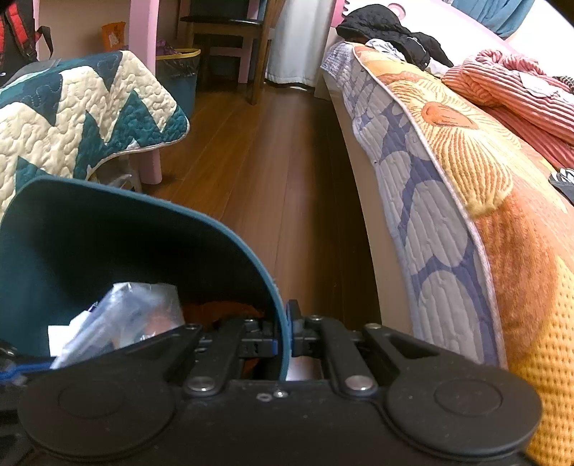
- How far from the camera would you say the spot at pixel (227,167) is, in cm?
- About 76.4 centimeters.
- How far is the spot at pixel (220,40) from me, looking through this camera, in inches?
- About 47.8 inches.
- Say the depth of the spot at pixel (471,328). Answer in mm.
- About 142 millimeters.
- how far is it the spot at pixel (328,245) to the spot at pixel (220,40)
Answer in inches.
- About 56.4 inches.
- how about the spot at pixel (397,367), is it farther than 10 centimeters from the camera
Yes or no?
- No.
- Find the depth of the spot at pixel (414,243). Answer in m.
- About 0.245 meters.
